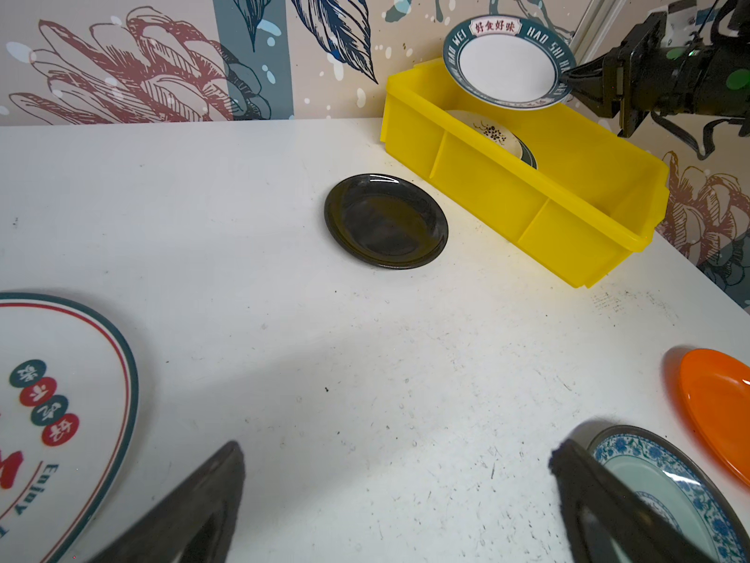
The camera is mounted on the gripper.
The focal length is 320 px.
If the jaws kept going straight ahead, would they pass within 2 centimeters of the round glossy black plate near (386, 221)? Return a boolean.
false
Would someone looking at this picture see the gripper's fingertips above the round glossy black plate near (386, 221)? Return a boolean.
false
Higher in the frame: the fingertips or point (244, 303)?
point (244, 303)
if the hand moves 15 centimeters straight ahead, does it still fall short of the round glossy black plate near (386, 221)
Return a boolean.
true
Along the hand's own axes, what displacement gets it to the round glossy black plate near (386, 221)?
left: 0.9 centimeters / down: 3.2 centimeters / forward: 31.5 centimeters
